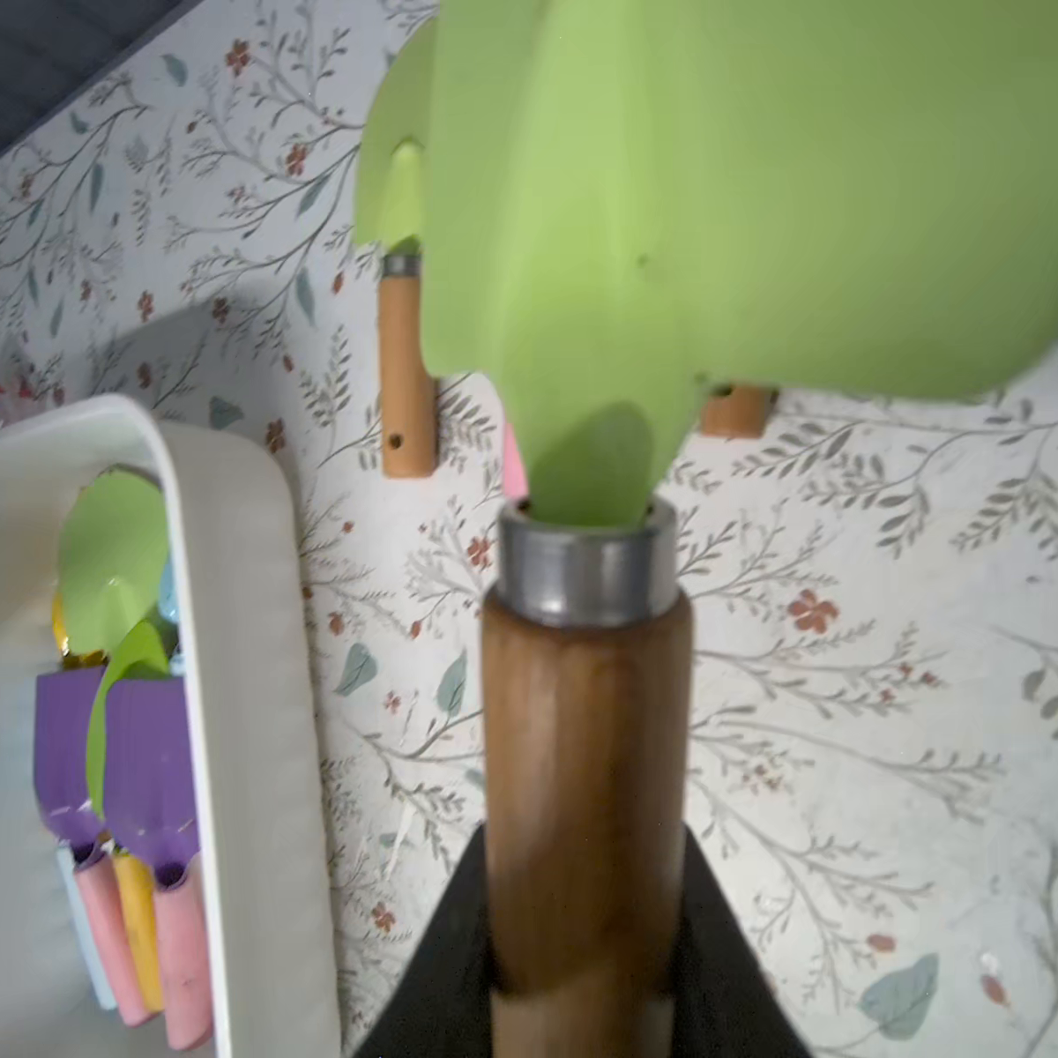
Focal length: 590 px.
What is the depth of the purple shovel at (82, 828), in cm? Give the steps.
Real size ≈ 16.4 cm
Endpoints: (60, 672), (103, 970)
Size in pixels = √((103 - 60)² + (970 - 672)²) = 301 px
Distance from the camera = focal length × real size / size in pixels = 590 × 16.4 / 301 = 32.1 cm
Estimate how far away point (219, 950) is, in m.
0.23
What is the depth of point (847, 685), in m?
0.20
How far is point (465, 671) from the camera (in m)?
0.27
